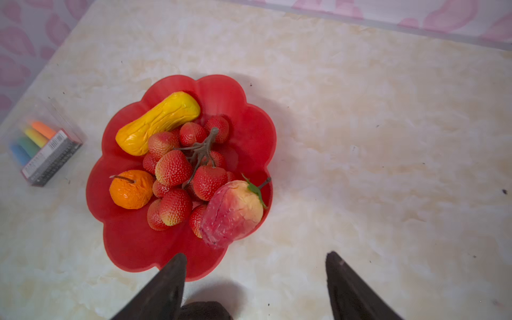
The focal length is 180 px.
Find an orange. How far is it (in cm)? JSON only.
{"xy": [132, 183], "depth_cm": 23.0}
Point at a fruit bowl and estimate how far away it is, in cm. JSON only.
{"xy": [139, 248], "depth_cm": 22.0}
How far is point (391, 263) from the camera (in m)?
0.21
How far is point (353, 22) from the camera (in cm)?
31.9
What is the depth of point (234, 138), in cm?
27.2
